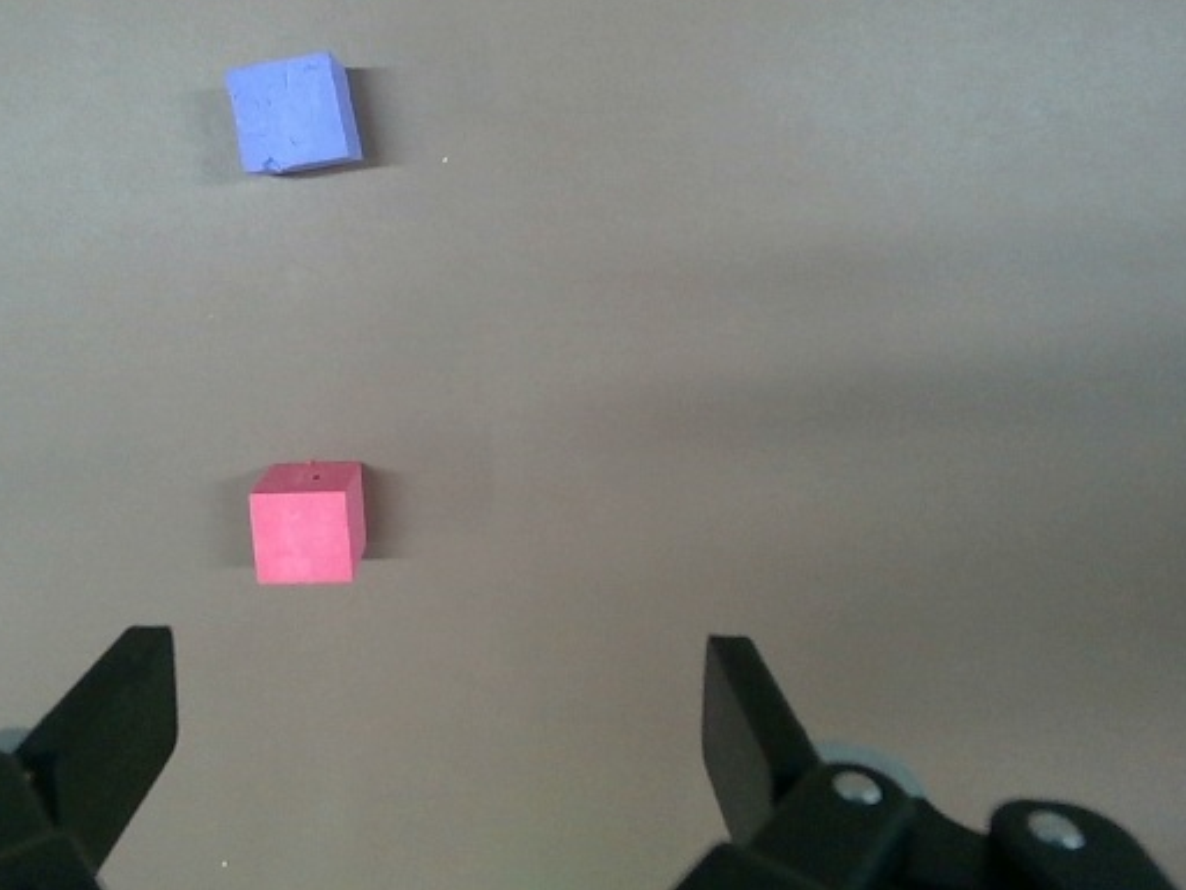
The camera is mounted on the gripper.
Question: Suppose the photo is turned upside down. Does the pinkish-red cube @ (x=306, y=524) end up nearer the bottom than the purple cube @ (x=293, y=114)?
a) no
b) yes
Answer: a

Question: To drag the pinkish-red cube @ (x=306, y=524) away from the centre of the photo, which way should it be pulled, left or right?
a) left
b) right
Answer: a

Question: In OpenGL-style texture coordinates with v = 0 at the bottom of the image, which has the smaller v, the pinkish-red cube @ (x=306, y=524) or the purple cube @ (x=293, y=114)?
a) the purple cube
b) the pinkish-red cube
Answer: b

